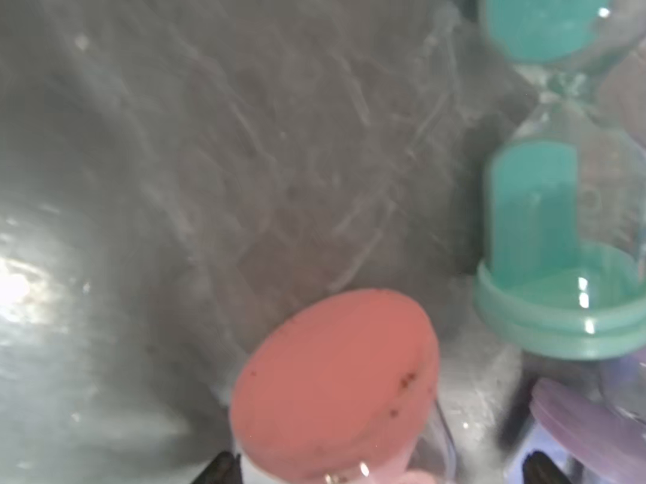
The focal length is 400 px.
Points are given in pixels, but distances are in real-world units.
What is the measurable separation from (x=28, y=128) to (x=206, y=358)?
54mm

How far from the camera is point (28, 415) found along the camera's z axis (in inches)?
3.67

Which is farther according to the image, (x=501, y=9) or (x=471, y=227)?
(x=471, y=227)

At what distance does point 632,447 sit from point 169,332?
0.127 meters

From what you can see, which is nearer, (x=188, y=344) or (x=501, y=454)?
(x=188, y=344)

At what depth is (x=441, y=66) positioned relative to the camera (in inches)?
3.68

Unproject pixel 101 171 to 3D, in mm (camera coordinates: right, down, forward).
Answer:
(-40, -12, 84)

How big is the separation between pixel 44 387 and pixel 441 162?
0.099m

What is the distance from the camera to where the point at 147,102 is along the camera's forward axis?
82mm

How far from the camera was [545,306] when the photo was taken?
8.1 centimetres

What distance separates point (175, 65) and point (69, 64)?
0.64 inches

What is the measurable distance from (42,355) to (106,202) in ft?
0.105

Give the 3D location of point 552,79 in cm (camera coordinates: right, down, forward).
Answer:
(5.1, -3.4, 8.2)

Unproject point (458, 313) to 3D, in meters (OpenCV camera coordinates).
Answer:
(0.041, 0.020, 0.116)

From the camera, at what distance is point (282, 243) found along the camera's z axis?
9.6 centimetres

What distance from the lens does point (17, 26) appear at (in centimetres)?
7.5

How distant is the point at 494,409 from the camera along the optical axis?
0.433 ft

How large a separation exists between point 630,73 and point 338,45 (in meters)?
0.094

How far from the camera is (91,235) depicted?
8.6 centimetres

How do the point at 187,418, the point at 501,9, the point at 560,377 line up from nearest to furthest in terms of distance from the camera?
the point at 501,9 → the point at 187,418 → the point at 560,377

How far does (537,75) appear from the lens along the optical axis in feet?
0.277

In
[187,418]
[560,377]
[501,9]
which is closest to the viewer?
[501,9]

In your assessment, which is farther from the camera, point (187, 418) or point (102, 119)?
point (187, 418)
